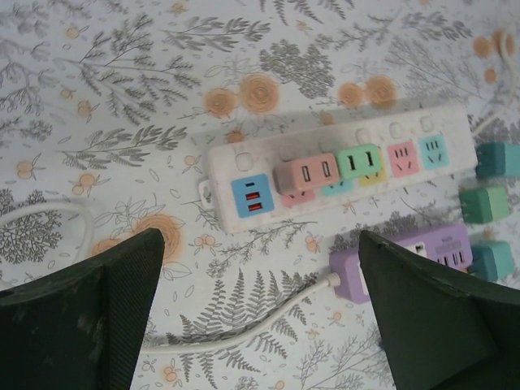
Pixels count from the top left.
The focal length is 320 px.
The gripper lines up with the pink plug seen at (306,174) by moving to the right.
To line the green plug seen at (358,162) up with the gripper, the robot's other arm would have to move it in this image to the left.
